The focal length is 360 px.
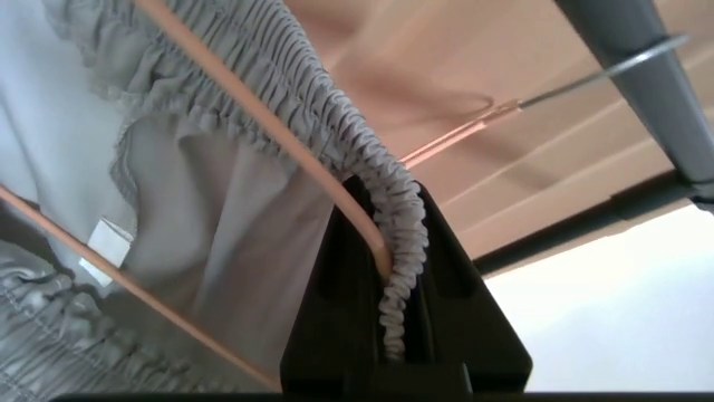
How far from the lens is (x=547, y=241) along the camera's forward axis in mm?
323

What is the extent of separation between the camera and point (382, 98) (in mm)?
397

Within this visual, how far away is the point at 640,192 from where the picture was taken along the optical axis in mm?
268
